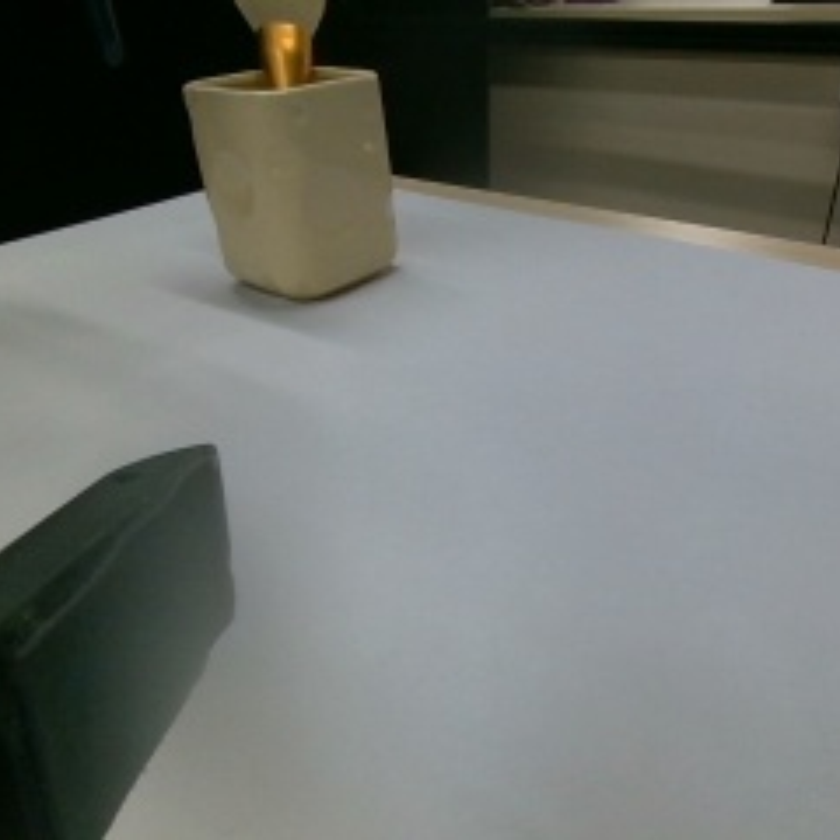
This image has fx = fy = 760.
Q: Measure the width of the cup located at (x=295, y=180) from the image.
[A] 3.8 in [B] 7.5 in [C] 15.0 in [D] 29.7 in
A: A
